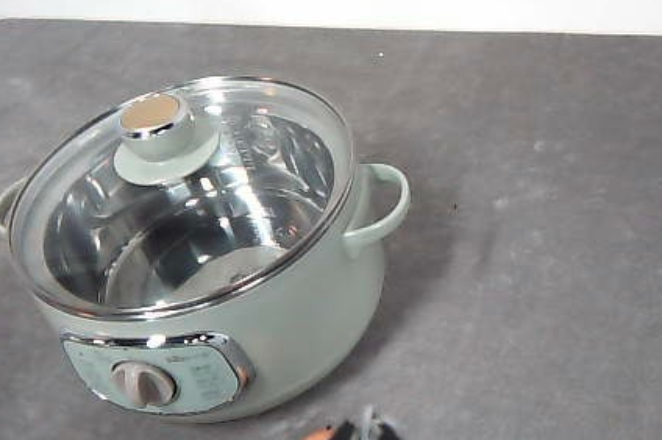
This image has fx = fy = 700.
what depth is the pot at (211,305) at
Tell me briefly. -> 399 millimeters from the camera.
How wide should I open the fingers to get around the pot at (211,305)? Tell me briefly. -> Probably around 216 millimeters.
